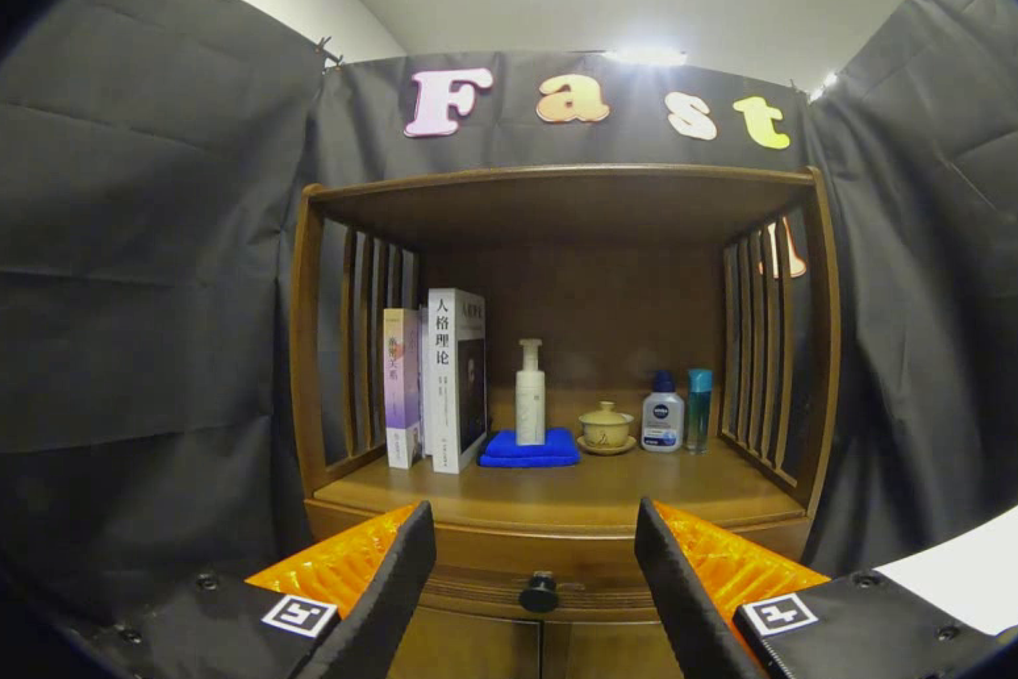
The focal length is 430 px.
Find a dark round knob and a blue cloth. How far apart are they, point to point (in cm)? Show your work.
Dark round knob: at (541, 598), depth: about 32.4 cm
Blue cloth: at (559, 453), depth: about 55.7 cm
Offset across the image: about 9.7 cm
Depth offset = 55.7 - 32.4 = 23.3 cm
Distance = sqrt(offset across the image^2 + depth offset^2) = sqrt(9.7^2 + 23.3^2) = 25.2 cm
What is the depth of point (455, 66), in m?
1.252
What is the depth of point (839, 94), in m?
1.062
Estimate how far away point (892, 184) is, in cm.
89.0
